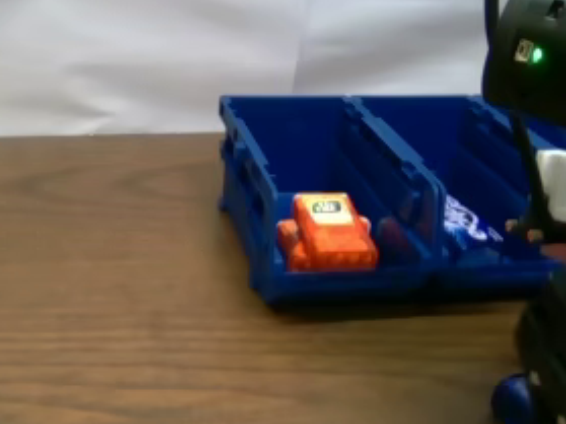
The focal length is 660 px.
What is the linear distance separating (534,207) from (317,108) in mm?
207

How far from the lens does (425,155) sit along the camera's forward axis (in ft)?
1.787

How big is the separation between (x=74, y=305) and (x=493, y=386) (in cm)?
23.9

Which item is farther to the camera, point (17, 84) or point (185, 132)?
point (185, 132)

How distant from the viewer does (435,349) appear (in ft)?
1.284

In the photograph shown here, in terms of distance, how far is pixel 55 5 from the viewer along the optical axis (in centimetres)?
53.4

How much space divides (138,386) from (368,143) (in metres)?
0.231

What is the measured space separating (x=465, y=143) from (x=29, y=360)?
0.361 meters

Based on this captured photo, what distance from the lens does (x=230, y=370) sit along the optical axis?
0.353m

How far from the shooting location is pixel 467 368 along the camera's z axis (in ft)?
1.255

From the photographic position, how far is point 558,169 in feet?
1.044

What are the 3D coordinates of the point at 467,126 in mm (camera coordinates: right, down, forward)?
(136, -64, 531)

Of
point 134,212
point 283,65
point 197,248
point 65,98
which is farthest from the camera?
point 283,65

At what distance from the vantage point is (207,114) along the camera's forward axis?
24.38 inches

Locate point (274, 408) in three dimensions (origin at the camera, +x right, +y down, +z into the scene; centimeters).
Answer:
(-0.5, 9.9, 33.3)

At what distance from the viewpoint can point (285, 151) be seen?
508 millimetres

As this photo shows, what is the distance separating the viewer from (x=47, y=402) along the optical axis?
31.2 cm

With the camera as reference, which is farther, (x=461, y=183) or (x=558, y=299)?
(x=461, y=183)

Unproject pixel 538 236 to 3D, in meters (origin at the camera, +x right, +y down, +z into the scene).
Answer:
(0.116, 0.012, 0.330)

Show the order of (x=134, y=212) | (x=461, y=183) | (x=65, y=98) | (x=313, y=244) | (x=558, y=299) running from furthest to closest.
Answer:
(x=65, y=98), (x=461, y=183), (x=134, y=212), (x=313, y=244), (x=558, y=299)

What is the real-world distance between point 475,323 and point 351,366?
92 mm

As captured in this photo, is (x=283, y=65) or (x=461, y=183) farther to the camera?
(x=283, y=65)

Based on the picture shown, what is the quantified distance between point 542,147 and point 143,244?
0.884ft
